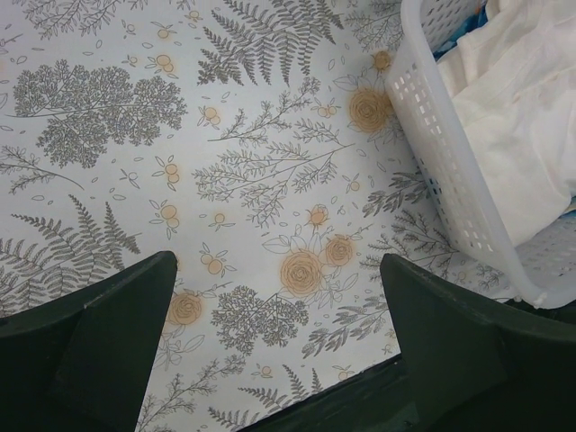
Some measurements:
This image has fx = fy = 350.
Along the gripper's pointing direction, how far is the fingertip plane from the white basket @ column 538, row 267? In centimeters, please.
About 7.4 cm

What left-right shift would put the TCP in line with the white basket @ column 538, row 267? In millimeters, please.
Right 215 mm

